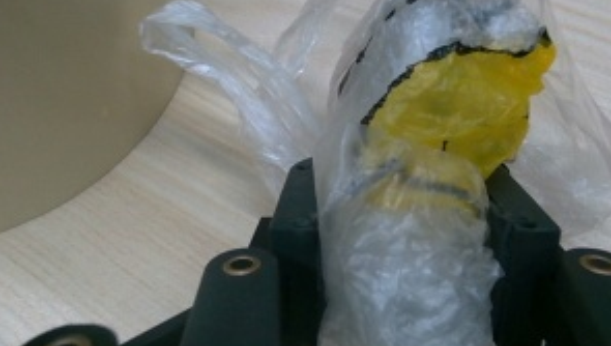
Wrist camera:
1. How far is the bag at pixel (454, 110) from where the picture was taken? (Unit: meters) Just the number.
0.069
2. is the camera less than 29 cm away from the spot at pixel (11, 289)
Yes
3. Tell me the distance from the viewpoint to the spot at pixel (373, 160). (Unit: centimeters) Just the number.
7.3
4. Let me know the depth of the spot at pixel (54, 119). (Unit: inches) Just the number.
4.5
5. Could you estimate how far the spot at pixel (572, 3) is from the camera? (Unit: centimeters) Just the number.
14.3
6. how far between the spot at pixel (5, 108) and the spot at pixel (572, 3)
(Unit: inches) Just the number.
6.6
